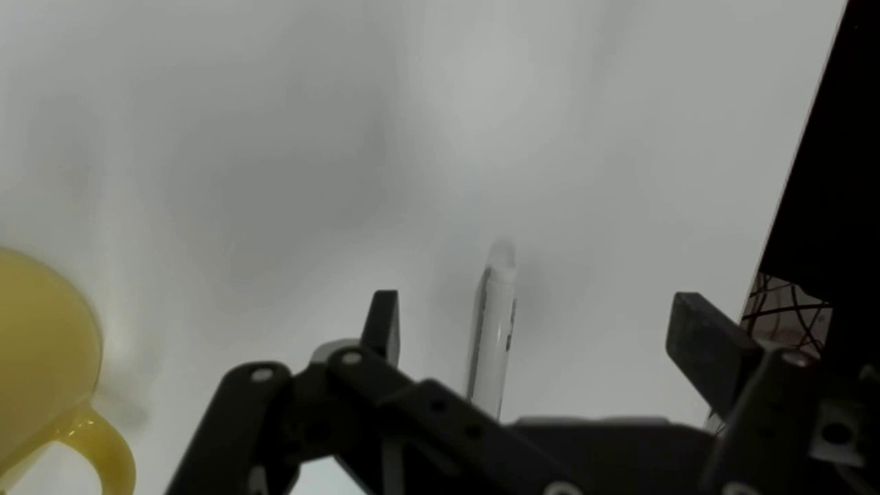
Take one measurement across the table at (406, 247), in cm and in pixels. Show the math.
Real span ≈ 34.5 cm
Edge pixels: (16, 247), (761, 247)
Span in pixels = 761 − 16 = 745 px
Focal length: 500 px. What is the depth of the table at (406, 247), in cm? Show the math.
Depth = focal length × real span / span in pixels = 500 × 34.5 / 745 = 23.2 cm
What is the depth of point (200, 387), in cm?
22.9
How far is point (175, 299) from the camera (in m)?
0.219
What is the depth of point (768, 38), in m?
0.240
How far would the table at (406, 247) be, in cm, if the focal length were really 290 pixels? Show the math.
Depth = focal length × real span / span in pixels = 290 × 34.5 / 745 = 13.4 cm
